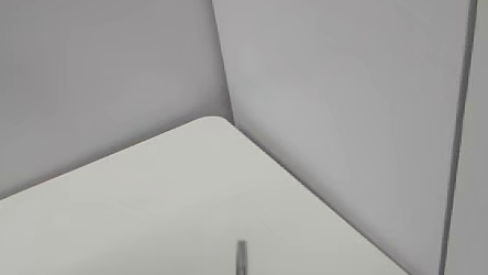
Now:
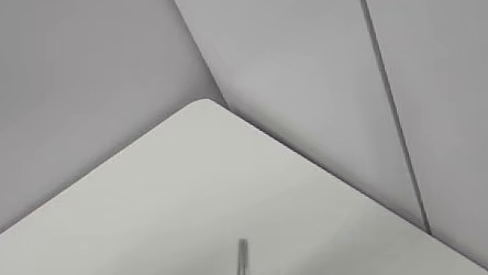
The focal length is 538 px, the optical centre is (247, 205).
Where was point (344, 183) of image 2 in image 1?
[359, 231]
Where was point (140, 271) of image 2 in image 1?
[148, 273]
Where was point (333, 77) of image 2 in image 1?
[388, 143]
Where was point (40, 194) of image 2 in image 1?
[35, 170]
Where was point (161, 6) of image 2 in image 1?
[198, 18]
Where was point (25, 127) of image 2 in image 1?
[41, 102]
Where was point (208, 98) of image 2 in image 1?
[220, 116]
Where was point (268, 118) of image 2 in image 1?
[284, 150]
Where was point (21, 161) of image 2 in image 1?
[27, 135]
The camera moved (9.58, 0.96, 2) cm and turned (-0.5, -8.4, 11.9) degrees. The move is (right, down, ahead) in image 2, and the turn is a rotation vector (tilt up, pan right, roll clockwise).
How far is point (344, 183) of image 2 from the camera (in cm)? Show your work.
In image 1: (359, 231)
Lens distortion: small
Without the rotation = (359, 231) rotated by (0.5, 8.4, -11.9) degrees = (447, 194)
Shift in x = 447 - 344 = 103 px
Pixels from centre = 447 - 247 = 200 px
Depth = (focal length * move right - pixels from centre * move ahead) / shift = (538 * 9.58 - 200 * 2) / 103 = (5154.04 - 400) / 103 = 4754.04 / 103 = 46.2 cm
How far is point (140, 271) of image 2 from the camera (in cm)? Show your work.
In image 1: (148, 273)
Lens distortion: small
Without the rotation = (148, 273) rotated by (0.5, 8.4, -11.9) degrees = (243, 278)
Shift in x = 243 - 140 = 103 px
Pixels from centre = 243 - 247 = -4 px
Depth = (focal length * move right - pixels from centre * move ahead) / shift = (538 * 9.58 - (-4) * 2) / 103 = (5154.04 - (-8)) / 103 = 5162.04 / 103 = 50.1 cm
